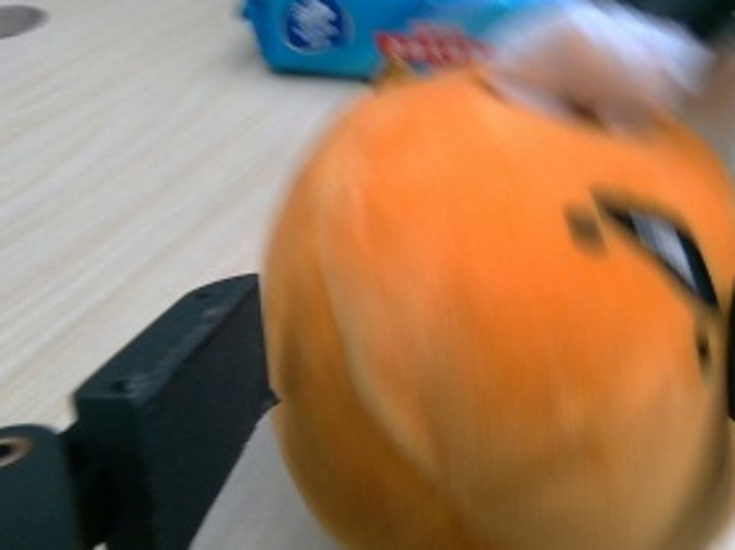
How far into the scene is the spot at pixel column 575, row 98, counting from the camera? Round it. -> It's roughly 4 inches from the lens.
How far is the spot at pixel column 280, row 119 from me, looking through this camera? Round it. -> 11 inches or so.
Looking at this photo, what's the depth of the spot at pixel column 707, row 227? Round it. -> Approximately 4 inches.
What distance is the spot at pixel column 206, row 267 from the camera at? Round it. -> 9 inches.
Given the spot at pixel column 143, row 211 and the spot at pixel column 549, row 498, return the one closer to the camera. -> It's the spot at pixel column 549, row 498.
